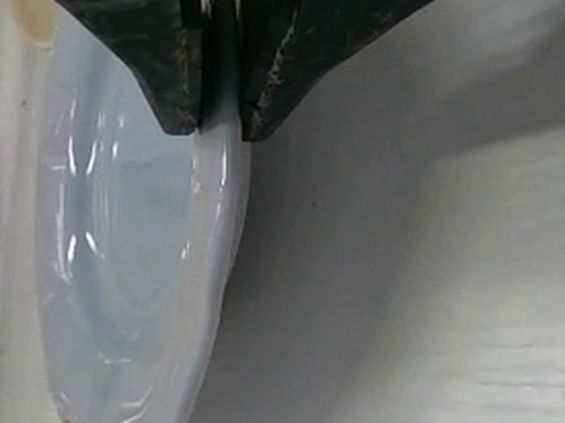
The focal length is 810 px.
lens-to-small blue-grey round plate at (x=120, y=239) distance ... 20.6 cm.
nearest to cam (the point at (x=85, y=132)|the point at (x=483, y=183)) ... The point at (x=483, y=183).
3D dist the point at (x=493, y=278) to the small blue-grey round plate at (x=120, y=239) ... 10.2 cm.
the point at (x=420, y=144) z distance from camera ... 15.6 cm.
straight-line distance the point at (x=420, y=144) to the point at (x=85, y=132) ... 10.6 cm.
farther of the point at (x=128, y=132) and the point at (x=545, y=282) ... The point at (x=128, y=132).
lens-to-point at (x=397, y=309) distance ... 15.4 cm.
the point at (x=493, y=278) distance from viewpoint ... 13.9 cm.
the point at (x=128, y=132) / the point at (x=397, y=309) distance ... 9.2 cm.
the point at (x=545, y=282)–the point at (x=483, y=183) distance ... 2.1 cm.
